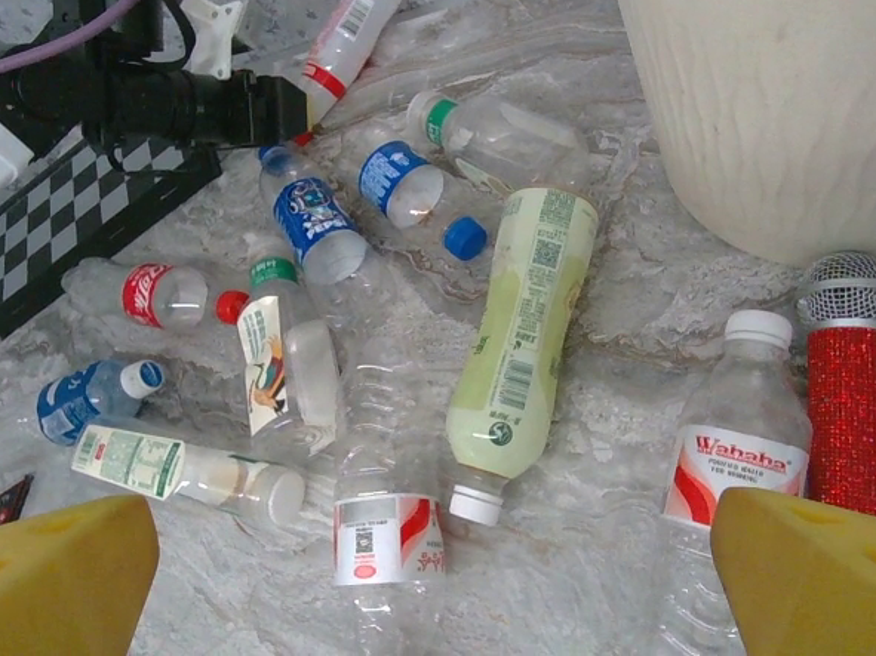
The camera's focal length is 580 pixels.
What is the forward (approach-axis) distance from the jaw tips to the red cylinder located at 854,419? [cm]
Something like 15.5 cm.
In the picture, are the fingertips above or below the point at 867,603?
In the picture, the fingertips are above the point at 867,603.
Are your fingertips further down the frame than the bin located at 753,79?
Yes.
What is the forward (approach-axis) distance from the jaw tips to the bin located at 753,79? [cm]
Something like 17.0 cm.
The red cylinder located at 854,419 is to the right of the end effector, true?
yes
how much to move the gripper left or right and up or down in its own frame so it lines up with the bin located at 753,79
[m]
Move 0.127 m right and 0.055 m up.
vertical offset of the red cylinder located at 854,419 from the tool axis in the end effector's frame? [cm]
Move the gripper 9.8 cm down.
